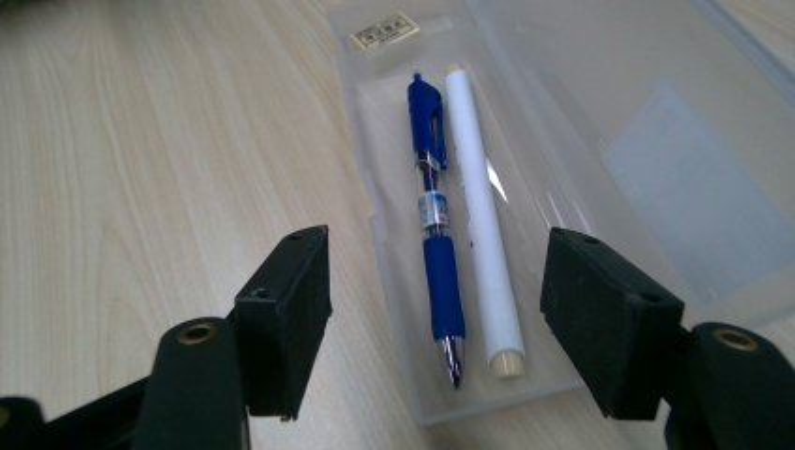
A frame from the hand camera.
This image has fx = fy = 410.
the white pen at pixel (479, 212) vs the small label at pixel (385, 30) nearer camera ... The white pen
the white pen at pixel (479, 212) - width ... 1.1 centimetres
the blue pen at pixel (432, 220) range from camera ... 16.0 centimetres
